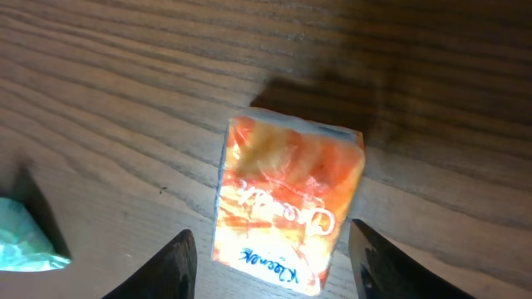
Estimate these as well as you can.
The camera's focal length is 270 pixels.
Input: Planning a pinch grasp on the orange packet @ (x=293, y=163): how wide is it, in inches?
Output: 2.0 inches
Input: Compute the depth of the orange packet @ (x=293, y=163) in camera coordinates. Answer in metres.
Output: 0.098 metres
